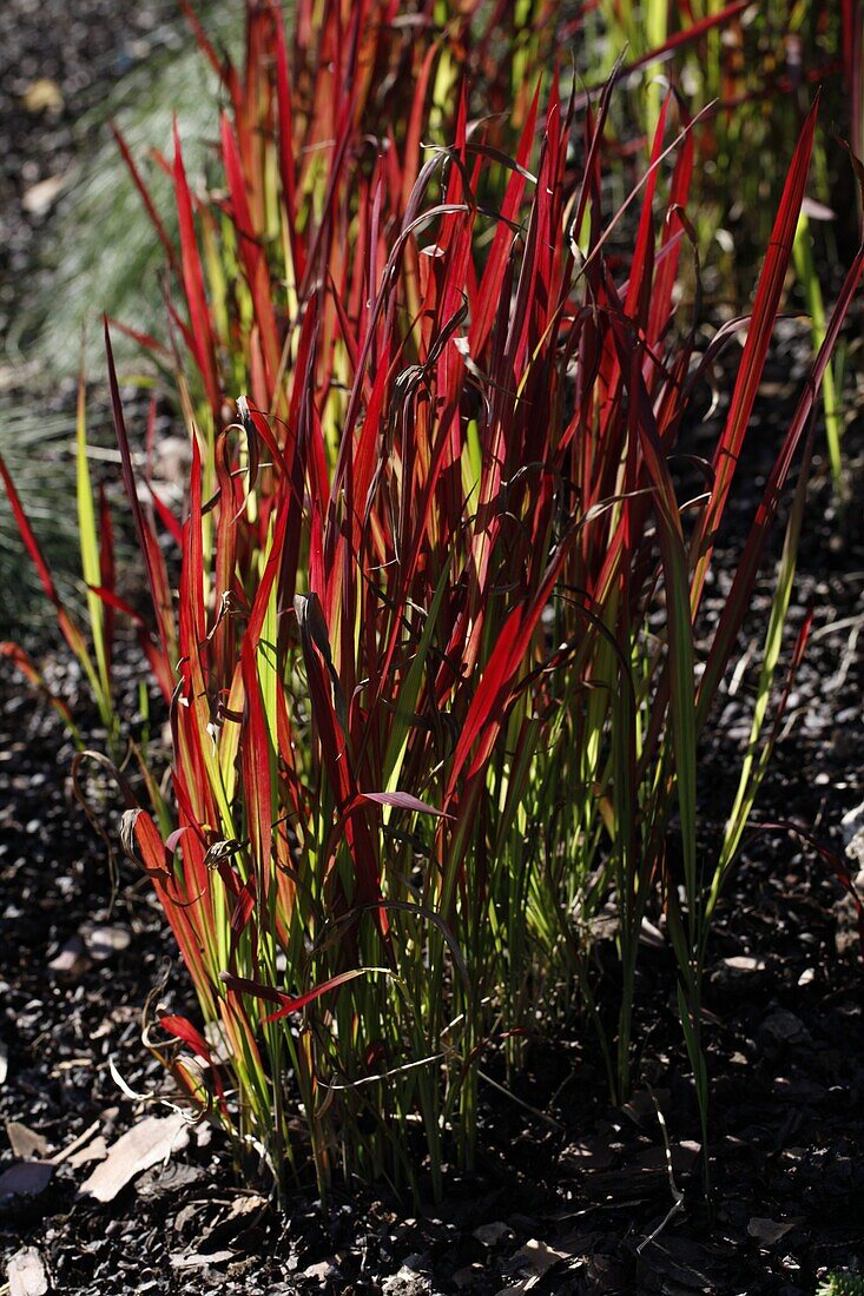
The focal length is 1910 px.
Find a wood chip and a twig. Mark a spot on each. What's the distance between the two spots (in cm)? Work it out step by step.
Wood chip: pixel (137, 1155), depth ≈ 94.0 cm
Twig: pixel (672, 1184), depth ≈ 80.9 cm
Difference in the image plane ≈ 24.8 cm
Depth difference = 94.0 - 80.9 = 13.1 cm
Distance = sqrt(difference in the image plane^2 + depth difference^2) = sqrt(24.8^2 + 13.1^2) = 28.0 cm
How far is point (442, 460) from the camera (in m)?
0.794
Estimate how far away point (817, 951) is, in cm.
96.6
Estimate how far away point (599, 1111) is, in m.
0.906
